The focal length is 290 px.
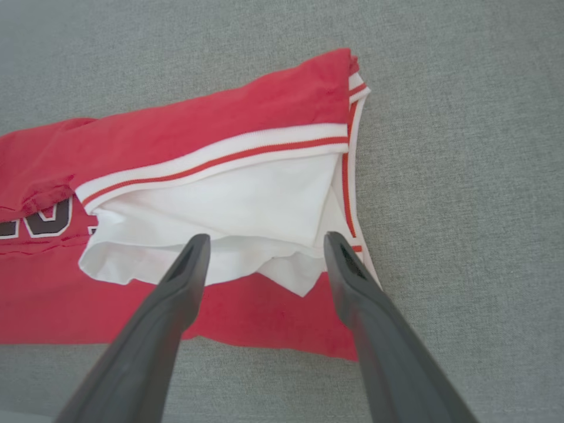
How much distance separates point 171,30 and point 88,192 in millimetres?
152

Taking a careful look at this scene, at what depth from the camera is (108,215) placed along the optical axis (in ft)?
0.54

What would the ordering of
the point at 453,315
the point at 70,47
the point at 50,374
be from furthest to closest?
1. the point at 70,47
2. the point at 50,374
3. the point at 453,315

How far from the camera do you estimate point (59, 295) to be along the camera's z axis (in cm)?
18.9

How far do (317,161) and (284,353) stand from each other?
116 mm

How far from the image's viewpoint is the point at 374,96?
0.19 meters

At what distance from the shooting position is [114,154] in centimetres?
17.6

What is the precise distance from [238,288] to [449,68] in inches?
7.33

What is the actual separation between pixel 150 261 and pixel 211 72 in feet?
0.46

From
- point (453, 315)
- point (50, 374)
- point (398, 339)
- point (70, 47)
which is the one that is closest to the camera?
point (398, 339)

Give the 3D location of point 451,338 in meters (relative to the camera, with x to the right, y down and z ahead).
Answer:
(0.094, 0.070, 0.153)

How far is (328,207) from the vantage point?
0.17m

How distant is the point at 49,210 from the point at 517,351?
31.9cm

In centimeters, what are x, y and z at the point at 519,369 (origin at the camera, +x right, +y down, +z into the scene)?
(12.8, 8.5, 14.5)

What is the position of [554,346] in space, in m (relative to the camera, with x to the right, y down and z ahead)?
(0.146, 0.072, 0.143)

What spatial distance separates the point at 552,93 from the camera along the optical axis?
16.8cm

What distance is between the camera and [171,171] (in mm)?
170

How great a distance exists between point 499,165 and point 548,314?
0.277 ft

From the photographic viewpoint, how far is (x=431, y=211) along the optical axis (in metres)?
0.17

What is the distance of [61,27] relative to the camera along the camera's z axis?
27.4 centimetres

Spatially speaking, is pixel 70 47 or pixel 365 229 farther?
pixel 70 47

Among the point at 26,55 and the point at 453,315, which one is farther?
the point at 26,55

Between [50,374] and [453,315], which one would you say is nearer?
[453,315]
